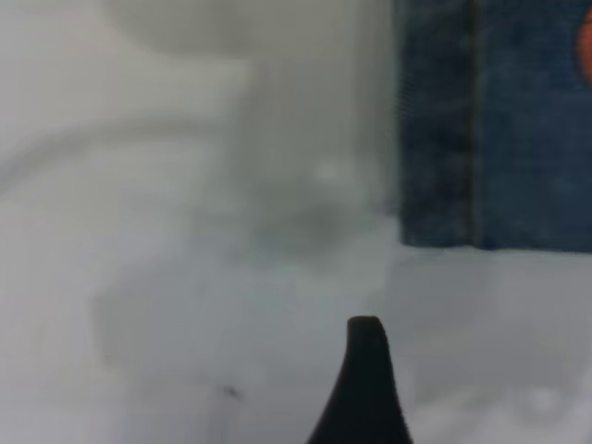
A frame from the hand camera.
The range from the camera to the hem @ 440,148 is 14.3 centimeters.
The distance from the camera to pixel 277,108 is 14.7 centimeters.
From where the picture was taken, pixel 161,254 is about 15.6 centimeters away.
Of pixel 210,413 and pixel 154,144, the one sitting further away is pixel 210,413.
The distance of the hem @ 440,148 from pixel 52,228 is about 10.4 centimeters.
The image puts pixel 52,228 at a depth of 15.2 centimeters.
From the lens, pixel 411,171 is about 14.6 centimeters away.
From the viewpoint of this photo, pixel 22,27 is 13.7 centimeters away.
